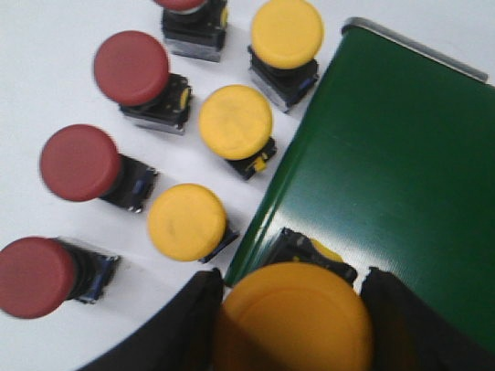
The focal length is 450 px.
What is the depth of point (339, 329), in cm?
10.0
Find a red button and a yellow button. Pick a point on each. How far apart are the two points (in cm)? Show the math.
Red button: at (131, 63), depth ≈ 22.6 cm
Yellow button: at (287, 26), depth ≈ 23.1 cm
Gap across the image ≈ 8.0 cm
Depth gap = 23.1 − 22.6 = 0.5 cm
Total distance = √(gap across the image² + depth gap²) = √(8.0² + 0.5²) = 8.0 cm
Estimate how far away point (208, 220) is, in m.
0.22
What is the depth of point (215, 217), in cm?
22.0
